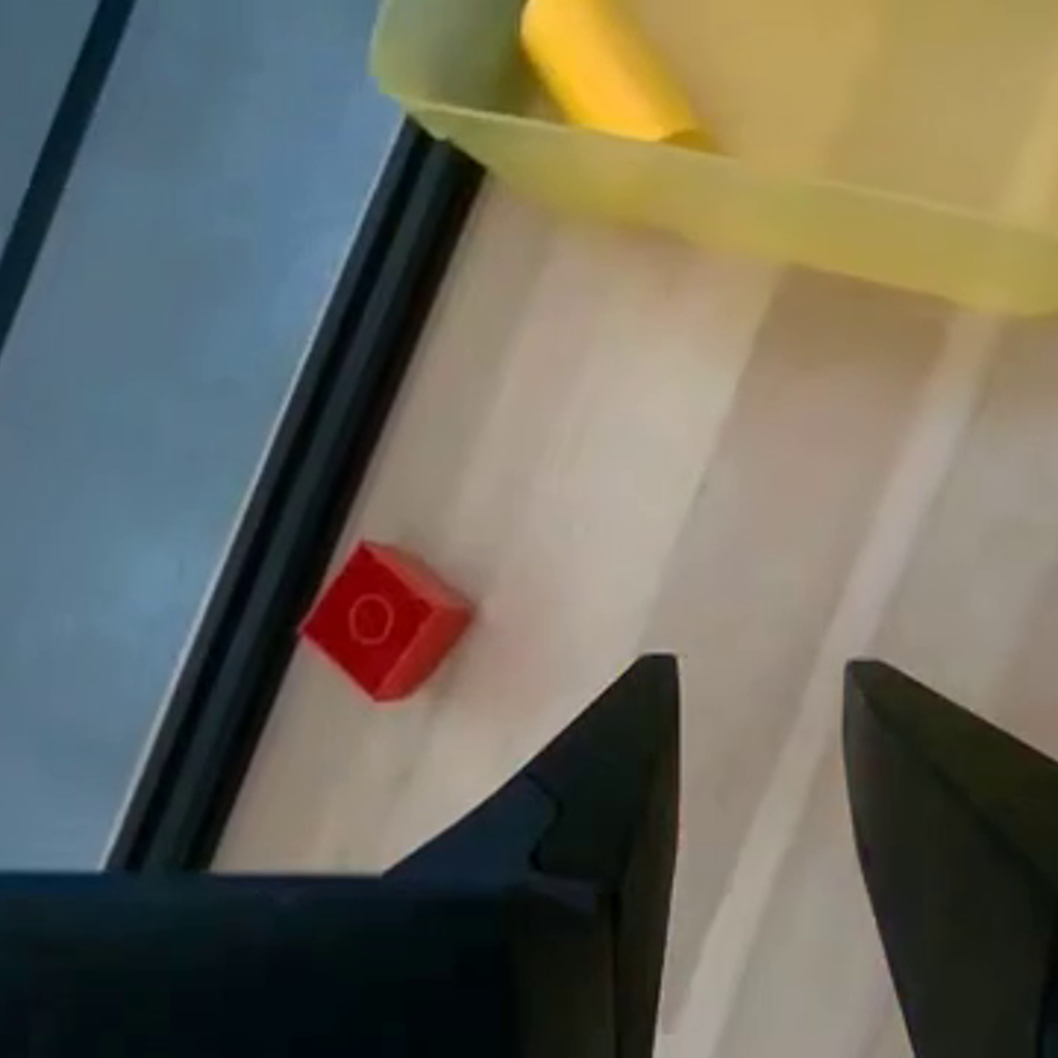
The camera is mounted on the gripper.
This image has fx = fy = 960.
> Toward which side of the frame must the yellow cylinder near <603, 77> be moved to get to the yellow bin near <956, 142>? Say left or right. Answer in JSON.
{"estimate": "right"}
> Picture-wise, does getting the yellow bin near <956, 142> to the small red brick near <389, 618> require moving it down or up? Answer in JSON.
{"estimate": "down"}
> Along the horizontal axis of the image, is the small red brick near <389, 618> left or right of the yellow bin near <956, 142>? Answer in JSON.
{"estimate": "left"}
> Picture-wise, does getting the small red brick near <389, 618> to the yellow cylinder near <603, 77> require moving it down or up? Answer in JSON.
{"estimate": "up"}
> Is the small red brick near <389, 618> less broad than 2 cm? Answer in JSON.
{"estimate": false}
